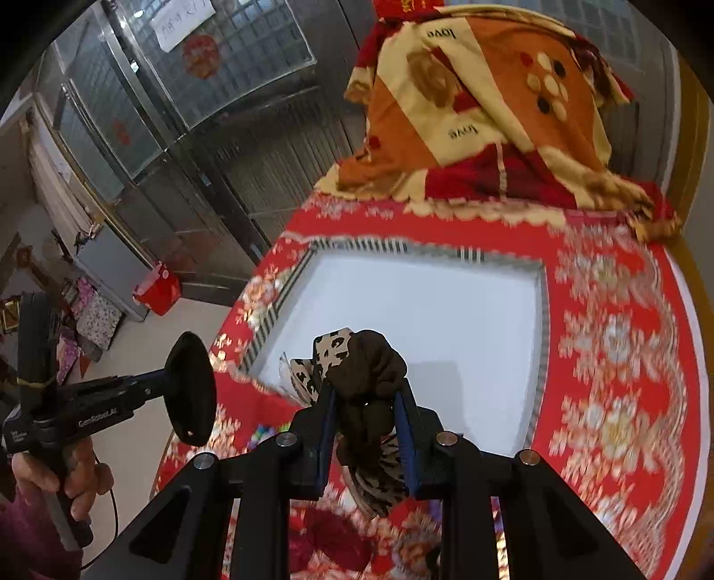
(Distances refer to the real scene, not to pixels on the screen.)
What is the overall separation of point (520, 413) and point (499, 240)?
248 mm

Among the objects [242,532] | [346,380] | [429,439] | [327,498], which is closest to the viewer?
[242,532]

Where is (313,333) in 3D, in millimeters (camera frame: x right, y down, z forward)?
(-60, 22, 355)

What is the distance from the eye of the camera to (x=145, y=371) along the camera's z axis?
1712 millimetres

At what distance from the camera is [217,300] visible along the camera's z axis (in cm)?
182.2

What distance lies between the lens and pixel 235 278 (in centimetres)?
165.5

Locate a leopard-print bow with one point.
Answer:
[371, 366]

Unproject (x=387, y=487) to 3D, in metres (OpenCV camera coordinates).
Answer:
(0.014, 0.090, 0.124)

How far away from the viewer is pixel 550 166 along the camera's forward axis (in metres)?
0.34

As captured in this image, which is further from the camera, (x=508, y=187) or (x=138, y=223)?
(x=138, y=223)

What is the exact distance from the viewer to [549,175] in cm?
35.2

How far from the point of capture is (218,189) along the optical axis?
102.9 cm

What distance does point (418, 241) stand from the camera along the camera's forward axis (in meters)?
0.40

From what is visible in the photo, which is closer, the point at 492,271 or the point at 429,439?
the point at 429,439

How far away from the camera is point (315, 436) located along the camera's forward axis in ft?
0.27

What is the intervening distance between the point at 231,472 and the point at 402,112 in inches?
22.90

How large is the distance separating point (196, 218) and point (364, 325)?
132.9 cm

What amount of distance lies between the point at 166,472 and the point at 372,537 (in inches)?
12.47
